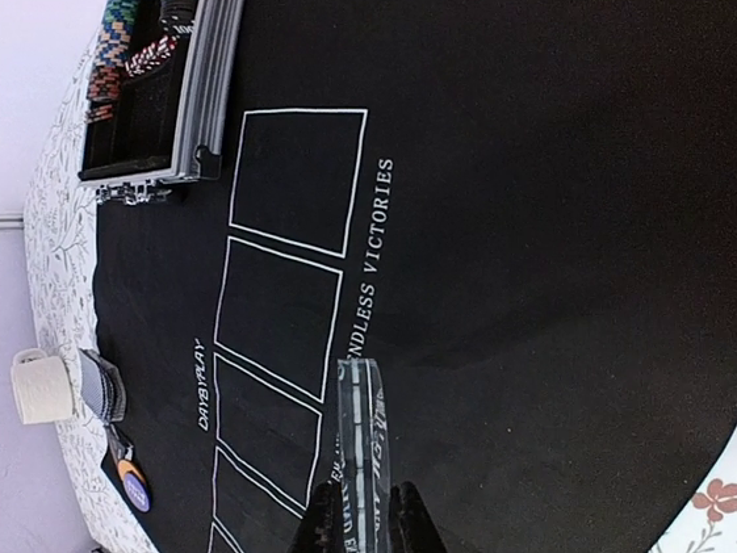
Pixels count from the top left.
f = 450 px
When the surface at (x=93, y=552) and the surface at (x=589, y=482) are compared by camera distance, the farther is the surface at (x=93, y=552).
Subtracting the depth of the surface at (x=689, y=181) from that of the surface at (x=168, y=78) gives 17.5 cm.
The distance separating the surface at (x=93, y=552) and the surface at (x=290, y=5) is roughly 100.2 cm.
